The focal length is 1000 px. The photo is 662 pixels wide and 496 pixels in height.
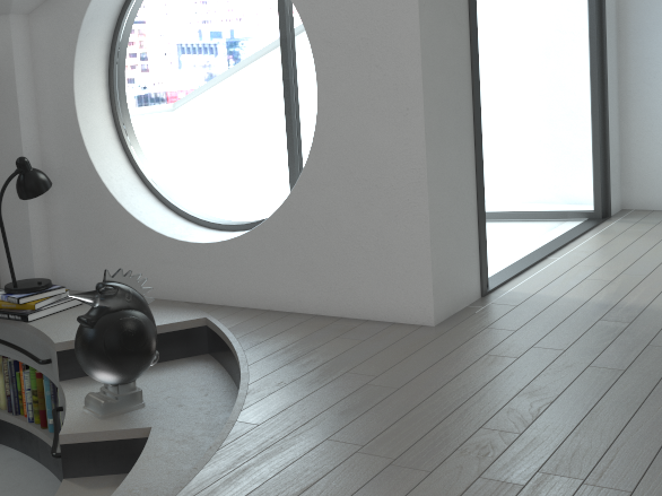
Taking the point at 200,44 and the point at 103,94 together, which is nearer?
the point at 103,94

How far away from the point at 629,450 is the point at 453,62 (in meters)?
2.00

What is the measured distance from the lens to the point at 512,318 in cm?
434

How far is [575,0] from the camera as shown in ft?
89.2

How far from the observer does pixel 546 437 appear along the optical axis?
3.05m

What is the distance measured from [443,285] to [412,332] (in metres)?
0.28

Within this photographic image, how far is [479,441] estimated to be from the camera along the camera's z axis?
10.0 feet

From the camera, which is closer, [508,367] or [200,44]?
[508,367]

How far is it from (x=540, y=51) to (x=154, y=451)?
2558cm

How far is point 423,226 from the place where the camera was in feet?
13.8

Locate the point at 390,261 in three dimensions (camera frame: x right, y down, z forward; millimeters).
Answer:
(254, 56, 4328)

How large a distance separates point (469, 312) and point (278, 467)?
5.72 ft

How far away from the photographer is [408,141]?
4171 millimetres

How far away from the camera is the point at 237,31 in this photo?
34.5 m

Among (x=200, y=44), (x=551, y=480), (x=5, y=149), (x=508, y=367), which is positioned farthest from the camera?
(x=200, y=44)

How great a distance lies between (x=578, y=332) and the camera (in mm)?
4079

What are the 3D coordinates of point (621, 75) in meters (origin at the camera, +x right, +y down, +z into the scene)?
(1.93, -1.15, 6.64)

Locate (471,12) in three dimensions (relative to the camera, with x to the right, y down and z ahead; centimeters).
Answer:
(63, -106, 447)

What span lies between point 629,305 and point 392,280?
104 centimetres

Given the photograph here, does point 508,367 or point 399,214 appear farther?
point 399,214

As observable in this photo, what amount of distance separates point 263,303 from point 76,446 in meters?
1.23

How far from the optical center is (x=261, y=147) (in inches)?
970

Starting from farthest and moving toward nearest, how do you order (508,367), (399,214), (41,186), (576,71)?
1. (576,71)
2. (41,186)
3. (399,214)
4. (508,367)
